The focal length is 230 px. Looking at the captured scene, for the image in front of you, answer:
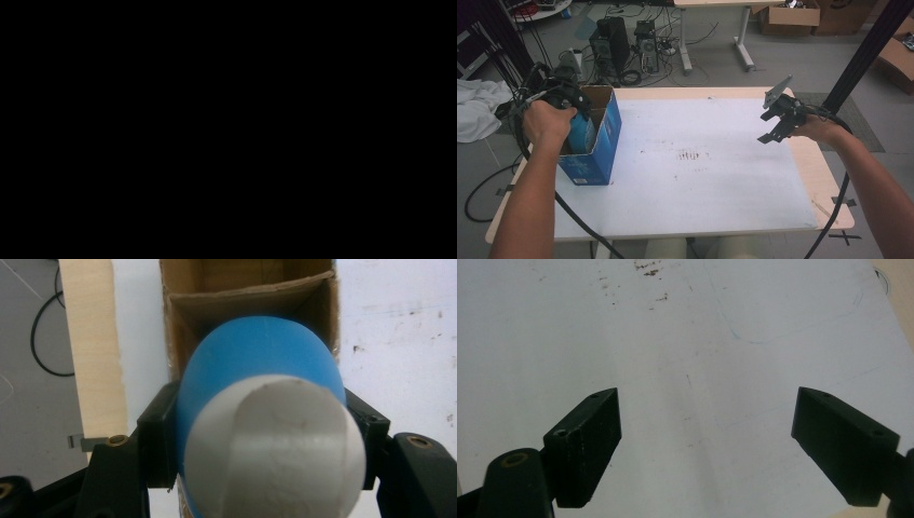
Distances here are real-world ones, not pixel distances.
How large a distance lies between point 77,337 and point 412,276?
44.3 cm

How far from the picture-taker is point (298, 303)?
0.167 metres

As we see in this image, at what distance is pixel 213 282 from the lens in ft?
0.936

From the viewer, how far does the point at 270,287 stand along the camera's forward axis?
13.1 centimetres

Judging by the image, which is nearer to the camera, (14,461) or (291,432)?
(291,432)

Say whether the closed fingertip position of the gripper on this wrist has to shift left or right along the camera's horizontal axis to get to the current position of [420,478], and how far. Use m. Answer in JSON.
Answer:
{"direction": "right", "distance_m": 0.039}

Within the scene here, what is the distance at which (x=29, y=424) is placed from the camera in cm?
105.5

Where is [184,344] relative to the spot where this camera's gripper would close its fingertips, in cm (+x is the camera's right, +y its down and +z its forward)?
(-3.9, -3.7, 4.5)

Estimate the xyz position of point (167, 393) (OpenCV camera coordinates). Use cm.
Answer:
(-2.5, 0.2, 9.5)

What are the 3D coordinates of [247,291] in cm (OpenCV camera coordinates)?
(1.1, -5.5, 13.2)

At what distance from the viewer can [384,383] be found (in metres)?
0.288

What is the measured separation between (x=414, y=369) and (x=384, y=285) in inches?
4.26

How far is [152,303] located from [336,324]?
0.808ft

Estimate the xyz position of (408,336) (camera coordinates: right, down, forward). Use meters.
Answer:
(0.217, -0.064, 0.280)

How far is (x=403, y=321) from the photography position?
0.279 meters

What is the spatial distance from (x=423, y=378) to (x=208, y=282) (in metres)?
0.287

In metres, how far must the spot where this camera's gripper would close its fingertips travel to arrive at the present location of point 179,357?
0.058

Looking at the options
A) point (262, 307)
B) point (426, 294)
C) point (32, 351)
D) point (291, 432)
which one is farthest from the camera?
point (32, 351)

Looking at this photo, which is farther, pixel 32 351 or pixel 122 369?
pixel 32 351

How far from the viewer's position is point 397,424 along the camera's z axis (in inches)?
11.45

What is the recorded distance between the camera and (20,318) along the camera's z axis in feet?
3.286

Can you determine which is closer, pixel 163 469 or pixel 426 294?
pixel 163 469

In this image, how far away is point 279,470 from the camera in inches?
2.25

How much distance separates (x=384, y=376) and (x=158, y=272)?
0.314 meters

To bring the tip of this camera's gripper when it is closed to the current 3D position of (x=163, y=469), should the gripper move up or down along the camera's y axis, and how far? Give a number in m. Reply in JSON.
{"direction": "down", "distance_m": 0.019}

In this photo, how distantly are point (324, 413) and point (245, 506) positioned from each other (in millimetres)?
31

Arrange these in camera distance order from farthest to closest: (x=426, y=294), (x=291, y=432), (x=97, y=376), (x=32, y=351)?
(x=32, y=351)
(x=97, y=376)
(x=426, y=294)
(x=291, y=432)
